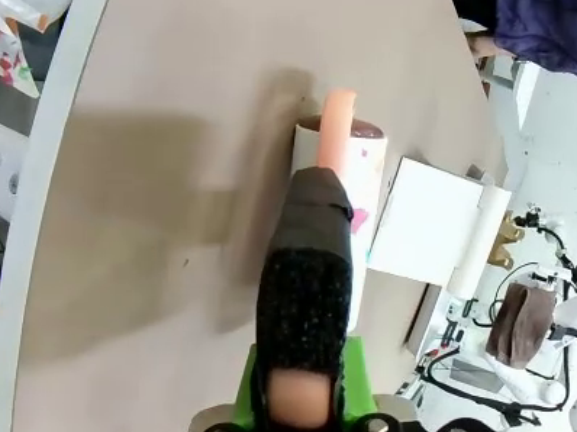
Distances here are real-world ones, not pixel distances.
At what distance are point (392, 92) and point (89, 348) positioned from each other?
0.27m

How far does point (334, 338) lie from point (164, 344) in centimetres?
13.2

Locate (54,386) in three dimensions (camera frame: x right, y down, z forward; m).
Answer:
(-0.082, 0.058, 0.163)

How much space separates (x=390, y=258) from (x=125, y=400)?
30.2 cm

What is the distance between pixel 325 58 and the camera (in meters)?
0.25

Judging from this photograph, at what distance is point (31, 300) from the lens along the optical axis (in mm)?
144

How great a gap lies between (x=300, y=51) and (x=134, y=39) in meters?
0.10

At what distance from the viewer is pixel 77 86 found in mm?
134

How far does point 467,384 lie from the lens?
9.242ft

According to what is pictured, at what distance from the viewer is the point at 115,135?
15.4 centimetres

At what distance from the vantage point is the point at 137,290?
0.621ft

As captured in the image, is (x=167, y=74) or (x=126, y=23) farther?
(x=167, y=74)

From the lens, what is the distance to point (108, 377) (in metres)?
0.19

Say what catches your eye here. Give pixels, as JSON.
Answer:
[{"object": "roller", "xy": [339, 164]}]

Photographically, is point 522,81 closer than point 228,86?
No

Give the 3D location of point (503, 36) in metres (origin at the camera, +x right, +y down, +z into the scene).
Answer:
(0.310, -0.264, 0.689)

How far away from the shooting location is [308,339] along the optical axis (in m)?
0.10

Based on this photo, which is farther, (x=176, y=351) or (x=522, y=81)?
(x=522, y=81)
